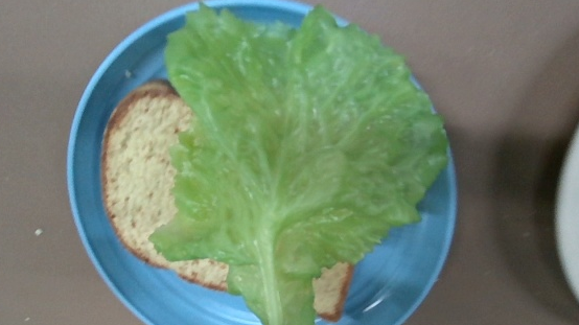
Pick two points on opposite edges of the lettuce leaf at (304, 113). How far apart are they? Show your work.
True size ≈ 10.2 cm
Opposite edges: (191, 259), (367, 34)
Apparent size = √((367 - 191)² + (259 - 34)²) = 286 px
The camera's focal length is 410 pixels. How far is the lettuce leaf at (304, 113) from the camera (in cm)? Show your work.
Depth = focal length × true size / apparent size = 410 × 10.2 / 286 = 14.6 cm
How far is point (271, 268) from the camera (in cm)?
14.6
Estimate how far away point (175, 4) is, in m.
0.200
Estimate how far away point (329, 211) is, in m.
0.149
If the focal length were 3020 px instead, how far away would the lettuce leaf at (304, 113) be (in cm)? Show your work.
Depth = focal length × true size / apparent size = 3020 × 10.2 / 286 = 107.7 cm
